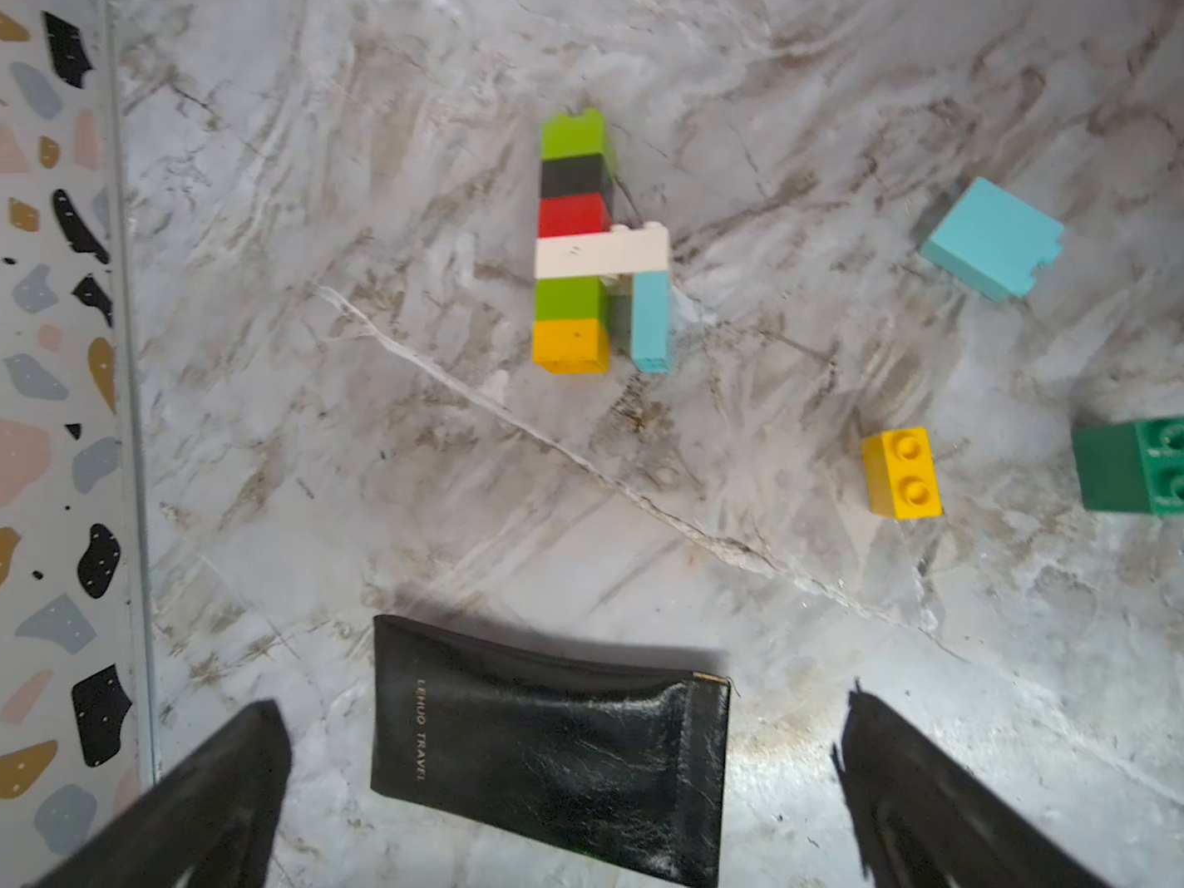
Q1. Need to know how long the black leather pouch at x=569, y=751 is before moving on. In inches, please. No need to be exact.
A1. It's 7 inches long.

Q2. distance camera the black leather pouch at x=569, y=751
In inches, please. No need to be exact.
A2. About 10 inches from the camera.

